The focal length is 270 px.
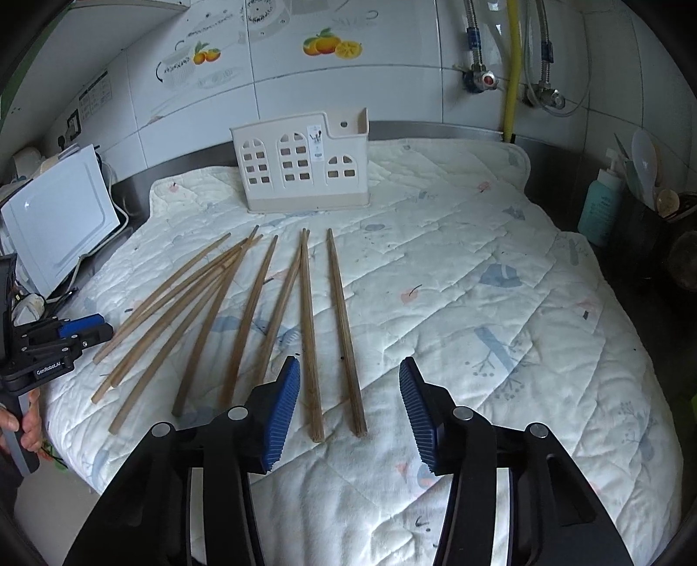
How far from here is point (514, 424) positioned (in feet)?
0.41

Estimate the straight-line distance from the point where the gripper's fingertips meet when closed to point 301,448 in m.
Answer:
0.06

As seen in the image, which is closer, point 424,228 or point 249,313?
point 249,313

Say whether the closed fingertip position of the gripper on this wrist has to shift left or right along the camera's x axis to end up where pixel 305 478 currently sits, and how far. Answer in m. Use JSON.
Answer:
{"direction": "left", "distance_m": 0.024}

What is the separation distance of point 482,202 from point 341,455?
1.300ft

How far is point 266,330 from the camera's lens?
0.669ft

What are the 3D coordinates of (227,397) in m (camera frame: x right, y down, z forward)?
(-0.082, 0.069, 0.160)

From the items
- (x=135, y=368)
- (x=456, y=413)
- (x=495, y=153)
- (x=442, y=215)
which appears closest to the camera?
(x=456, y=413)

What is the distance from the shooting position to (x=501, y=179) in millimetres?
394

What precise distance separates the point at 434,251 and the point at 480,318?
0.327 ft

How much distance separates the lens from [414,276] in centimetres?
23.9

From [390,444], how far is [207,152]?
1.852 feet

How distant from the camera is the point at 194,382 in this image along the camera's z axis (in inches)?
6.64

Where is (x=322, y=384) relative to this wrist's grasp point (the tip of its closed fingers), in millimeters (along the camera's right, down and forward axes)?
(-18, 20, 36)

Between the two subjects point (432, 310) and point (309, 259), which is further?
point (309, 259)

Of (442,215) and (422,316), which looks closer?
(422,316)

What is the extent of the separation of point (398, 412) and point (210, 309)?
18.5 centimetres

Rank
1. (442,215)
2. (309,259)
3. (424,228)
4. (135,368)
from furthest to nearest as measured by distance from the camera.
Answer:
(442,215)
(424,228)
(309,259)
(135,368)

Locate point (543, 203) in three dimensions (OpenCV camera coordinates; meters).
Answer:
(0.374, -0.176, 0.390)

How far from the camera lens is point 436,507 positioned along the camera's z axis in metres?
0.10

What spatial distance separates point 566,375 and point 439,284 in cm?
13.5

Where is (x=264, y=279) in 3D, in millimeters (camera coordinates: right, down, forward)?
(-82, -17, 254)

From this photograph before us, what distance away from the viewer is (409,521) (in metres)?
0.10

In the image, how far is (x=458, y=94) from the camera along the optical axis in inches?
13.23

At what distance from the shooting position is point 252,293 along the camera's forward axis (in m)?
0.24

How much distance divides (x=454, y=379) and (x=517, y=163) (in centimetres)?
42.4

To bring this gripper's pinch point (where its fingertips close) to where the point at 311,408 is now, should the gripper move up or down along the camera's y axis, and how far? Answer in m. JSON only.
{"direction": "down", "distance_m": 0.031}
